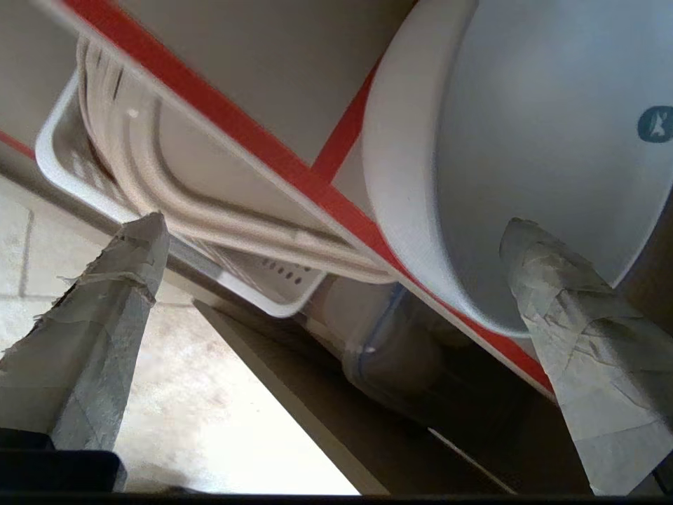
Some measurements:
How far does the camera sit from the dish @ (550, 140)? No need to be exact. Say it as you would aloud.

One hundred seventy-three millimetres.

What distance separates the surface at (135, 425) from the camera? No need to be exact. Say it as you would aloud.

Six hundred forty-five millimetres.

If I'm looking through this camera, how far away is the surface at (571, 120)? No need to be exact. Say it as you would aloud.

One hundred sixty-nine millimetres.

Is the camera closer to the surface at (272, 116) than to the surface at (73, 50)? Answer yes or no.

Yes.

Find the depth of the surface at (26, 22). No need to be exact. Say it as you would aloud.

Four hundred two millimetres.

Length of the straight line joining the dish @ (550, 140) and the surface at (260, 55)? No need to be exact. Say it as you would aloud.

One hundred nine millimetres.

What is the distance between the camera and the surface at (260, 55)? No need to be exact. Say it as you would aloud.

One hundred thirty-five millimetres.

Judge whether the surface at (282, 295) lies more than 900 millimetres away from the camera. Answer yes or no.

No.

